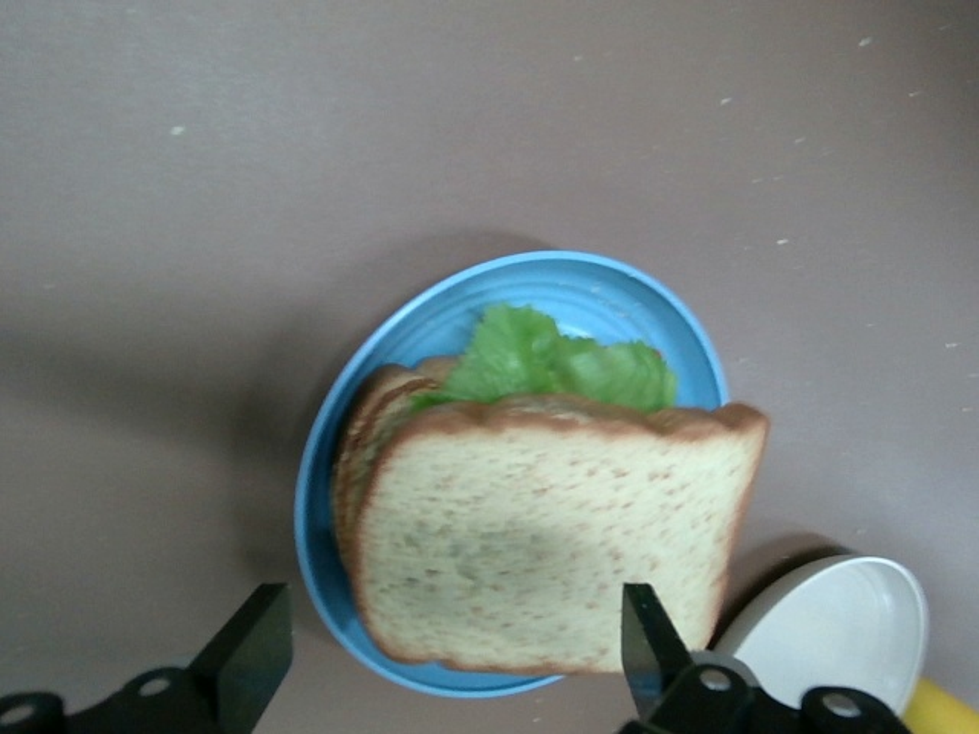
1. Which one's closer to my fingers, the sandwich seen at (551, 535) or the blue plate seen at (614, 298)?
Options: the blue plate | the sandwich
the sandwich
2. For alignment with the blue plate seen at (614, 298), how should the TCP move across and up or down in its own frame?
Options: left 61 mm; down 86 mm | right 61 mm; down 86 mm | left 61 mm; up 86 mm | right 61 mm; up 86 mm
right 61 mm; up 86 mm
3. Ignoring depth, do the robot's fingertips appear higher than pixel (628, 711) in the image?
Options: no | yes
yes
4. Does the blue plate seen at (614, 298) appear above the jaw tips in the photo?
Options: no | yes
yes
